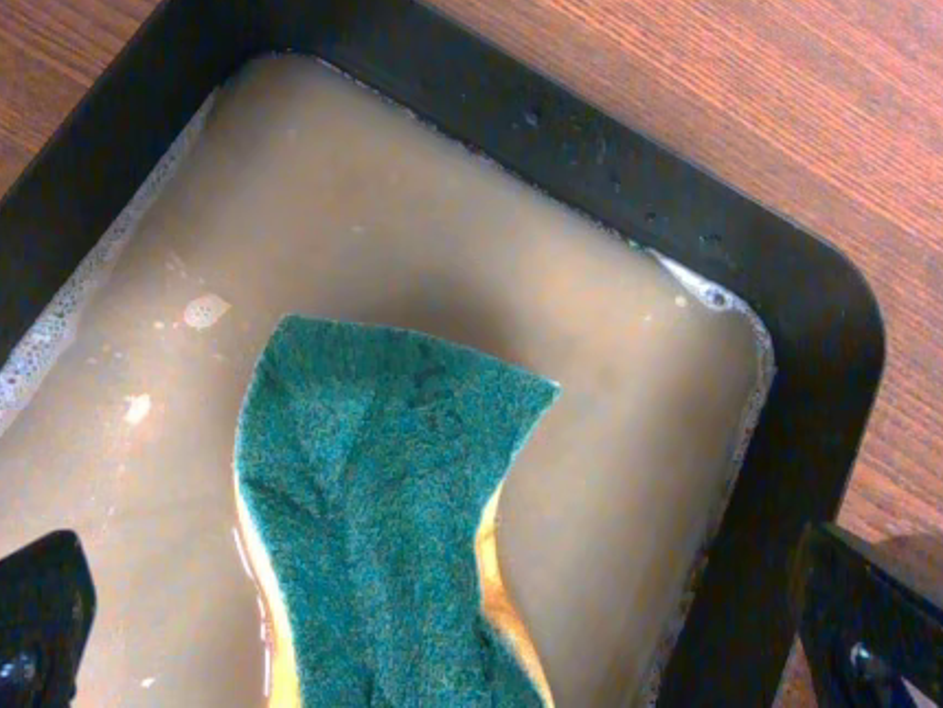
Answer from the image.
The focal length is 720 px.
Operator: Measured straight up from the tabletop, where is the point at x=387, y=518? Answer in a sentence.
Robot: Relative to the tabletop, the height of the point at x=387, y=518 is 3.3 cm.
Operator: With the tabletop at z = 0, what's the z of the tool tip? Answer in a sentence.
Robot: To bring its tips level with the tabletop, the hand must descend 9.1 cm.
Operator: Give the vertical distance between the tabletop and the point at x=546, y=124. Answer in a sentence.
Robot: Measured up from the tabletop, the point at x=546, y=124 is at 3.1 cm.
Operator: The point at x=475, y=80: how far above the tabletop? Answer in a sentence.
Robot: Relative to the tabletop, the height of the point at x=475, y=80 is 3.1 cm.
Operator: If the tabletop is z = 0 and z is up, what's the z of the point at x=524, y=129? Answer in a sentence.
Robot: The point at x=524, y=129 is 2.5 cm above the tabletop.
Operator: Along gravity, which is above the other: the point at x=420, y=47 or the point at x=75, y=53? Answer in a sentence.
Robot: Of the point at x=420, y=47 and the point at x=75, y=53, the point at x=420, y=47 is higher.
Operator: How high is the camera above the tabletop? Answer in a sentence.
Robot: The lens's height over the tabletop is 19.0 cm.
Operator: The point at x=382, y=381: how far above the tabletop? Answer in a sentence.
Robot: The point at x=382, y=381 is 3.5 cm above the tabletop.
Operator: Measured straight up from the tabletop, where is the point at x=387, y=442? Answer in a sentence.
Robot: Relative to the tabletop, the height of the point at x=387, y=442 is 3.4 cm.
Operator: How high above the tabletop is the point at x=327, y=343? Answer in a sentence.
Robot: The point at x=327, y=343 is 3.5 cm above the tabletop.
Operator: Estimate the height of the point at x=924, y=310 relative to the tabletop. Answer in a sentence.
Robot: The point at x=924, y=310 is 0.0 cm above the tabletop.
